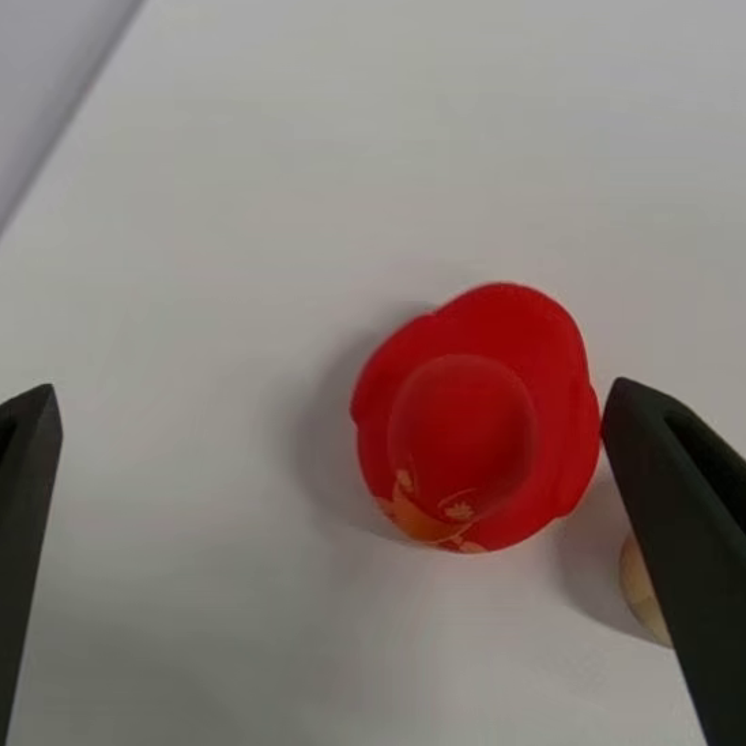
How far back from the lens is the duck @ (475, 418)? Tell me briefly. Answer: 6 inches from the camera.
is the duck @ (475, 418) thinner than 3.6 inches across
Reply YES or NO. Answer: YES.
